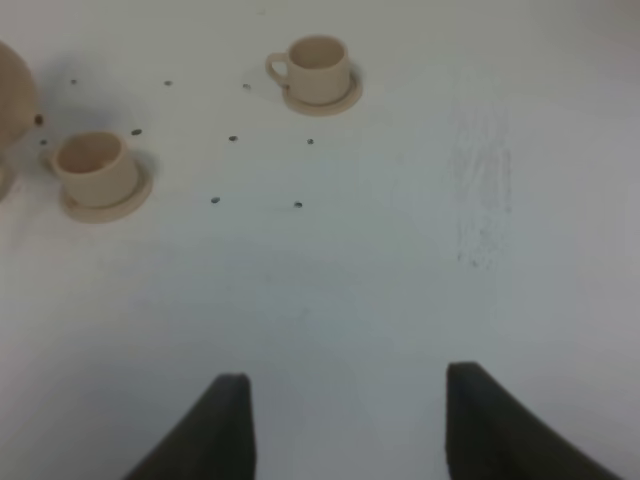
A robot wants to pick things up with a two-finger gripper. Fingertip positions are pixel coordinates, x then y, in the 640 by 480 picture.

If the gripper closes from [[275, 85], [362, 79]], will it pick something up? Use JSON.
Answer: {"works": true}

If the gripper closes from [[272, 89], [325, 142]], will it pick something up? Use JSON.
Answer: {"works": false, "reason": "slips"}

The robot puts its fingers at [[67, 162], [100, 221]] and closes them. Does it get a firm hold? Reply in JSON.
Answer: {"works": true}

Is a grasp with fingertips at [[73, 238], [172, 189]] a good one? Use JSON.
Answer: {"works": false, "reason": "slips"}

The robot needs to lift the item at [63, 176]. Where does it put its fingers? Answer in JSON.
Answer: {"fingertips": [[56, 203], [151, 159]]}

